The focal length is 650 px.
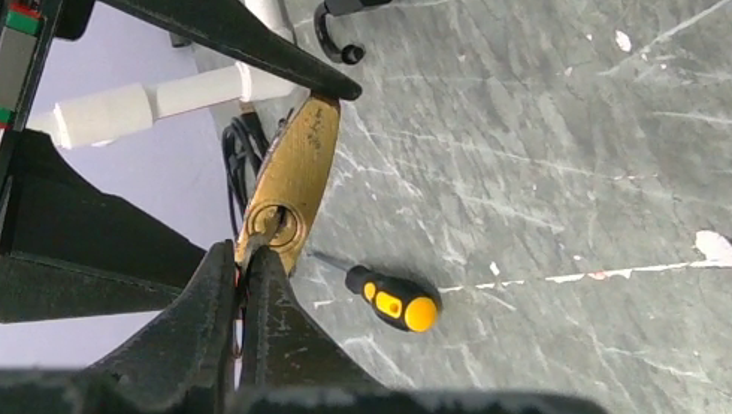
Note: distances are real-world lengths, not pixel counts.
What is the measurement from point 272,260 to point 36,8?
8.2 centimetres

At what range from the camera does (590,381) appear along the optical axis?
1.021 feet

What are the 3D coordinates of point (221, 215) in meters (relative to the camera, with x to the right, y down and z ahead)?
(-0.171, 0.010, 0.750)

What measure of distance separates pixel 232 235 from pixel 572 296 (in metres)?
0.508

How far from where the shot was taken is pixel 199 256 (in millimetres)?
201

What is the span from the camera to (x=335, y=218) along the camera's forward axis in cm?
51.5

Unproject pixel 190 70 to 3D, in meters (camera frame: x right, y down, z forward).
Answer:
(-0.216, -0.167, 0.768)

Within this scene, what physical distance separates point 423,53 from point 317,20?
4.09 inches

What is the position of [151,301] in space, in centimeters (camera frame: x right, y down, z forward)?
(-6.1, 2.7, 18.0)

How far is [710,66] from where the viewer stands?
8.78 inches

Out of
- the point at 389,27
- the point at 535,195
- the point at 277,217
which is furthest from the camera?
the point at 389,27

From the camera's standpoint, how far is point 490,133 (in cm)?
32.5

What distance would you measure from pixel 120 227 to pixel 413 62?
219 millimetres

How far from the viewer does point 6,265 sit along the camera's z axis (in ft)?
0.519

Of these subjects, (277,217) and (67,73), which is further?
(67,73)

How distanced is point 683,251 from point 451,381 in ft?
0.666

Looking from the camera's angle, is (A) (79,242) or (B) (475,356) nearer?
(A) (79,242)

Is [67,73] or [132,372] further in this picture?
[67,73]

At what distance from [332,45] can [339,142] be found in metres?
0.072

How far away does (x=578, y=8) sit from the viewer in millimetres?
260

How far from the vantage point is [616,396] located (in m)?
0.300

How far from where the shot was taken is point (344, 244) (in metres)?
0.516

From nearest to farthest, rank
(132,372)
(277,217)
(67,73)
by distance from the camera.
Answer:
(132,372)
(277,217)
(67,73)
